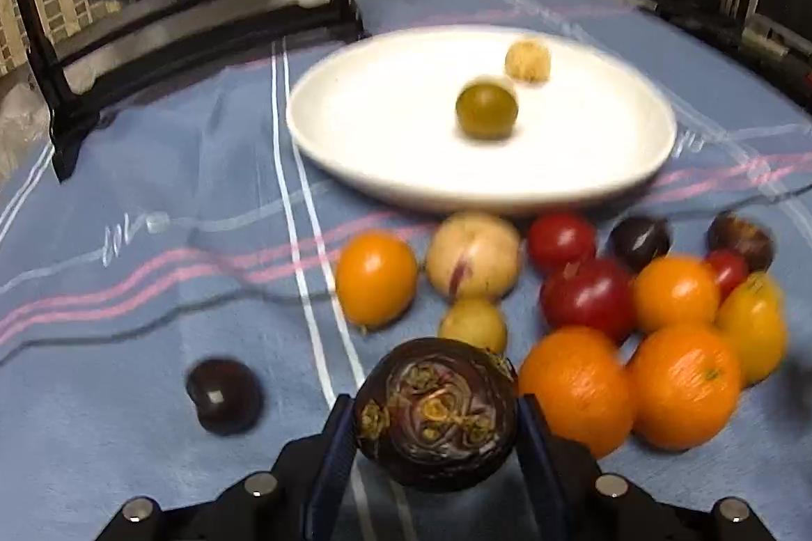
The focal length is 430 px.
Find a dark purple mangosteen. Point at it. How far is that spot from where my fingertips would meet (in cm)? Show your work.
Where the fingertips would meet: pixel (432, 405), depth ≈ 13.1 cm
Dark purple mangosteen: pixel (435, 382), depth ≈ 10.7 cm
Forward = object depth - fingertip depth = 10.7 - 13.1 = -2.4 cm
Right of the fingertips ≈ 0.1 cm
Down from the fingertips ≈ -1.2 cm
Total distance = √(forward² + right² + down²) = √((-2.4)² + 0.1² + (-1.2)²) = 2.7 cm
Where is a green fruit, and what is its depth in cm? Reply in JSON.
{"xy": [487, 111], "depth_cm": 23.5}
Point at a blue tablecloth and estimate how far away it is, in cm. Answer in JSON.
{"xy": [87, 480], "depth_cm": 12.7}
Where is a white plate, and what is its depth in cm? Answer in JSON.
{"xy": [365, 145], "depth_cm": 25.5}
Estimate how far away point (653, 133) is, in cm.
23.7
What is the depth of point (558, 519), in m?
0.073
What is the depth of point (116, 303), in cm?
18.9
